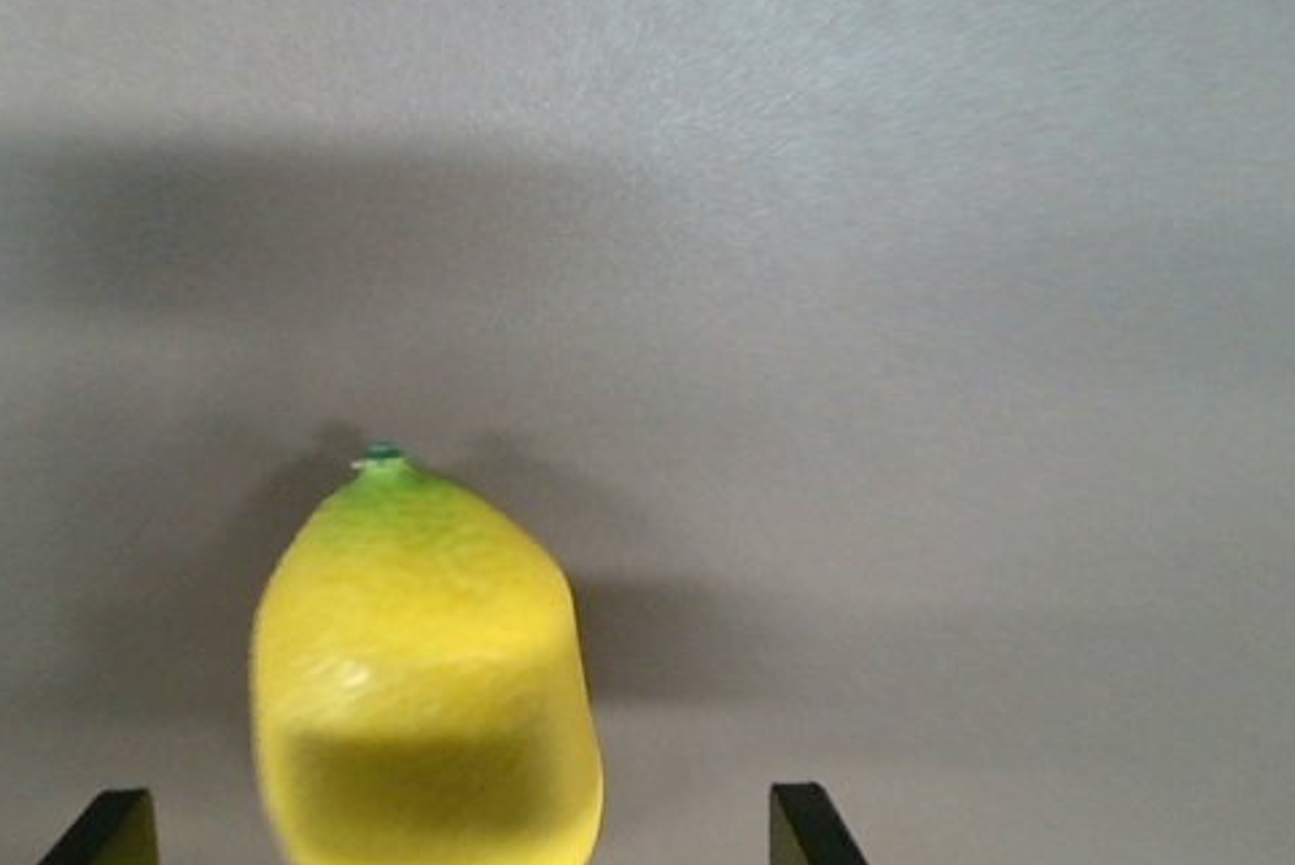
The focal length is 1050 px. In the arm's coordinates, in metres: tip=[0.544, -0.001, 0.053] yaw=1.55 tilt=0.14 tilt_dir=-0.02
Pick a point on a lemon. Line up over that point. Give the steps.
Lemon: pixel (432, 704)
Going straight down, the gripper lands at: (465, 798)
Gap right in the image ≈ -0.004 m
Gap up in the image ≈ 0.018 m
Image right, in the arm's axes = (cos(yaw), sin(yaw)) = (cos(1.55), sin(1.55)) = (0.021, 1.000)
Image up, in the arm's axes = (-sin(yaw), cos(yaw)) = (-1.000, 0.021)
Move = gap right * image right + gap up * image up = -0.004 * (0.021, 1.000) + 0.018 * (-1.000, 0.021) = (-0.018, -0.004) m
Target = tip + move = (0.544, -0.001) + (-0.018, -0.004) = (0.526, -0.005) m
Distance to move = sqrt((-0.018)^2 + (-0.004)^2) = 0.018 m
Lined up before the move (within 0.02 m)? 0.018 < 0.02, so yes
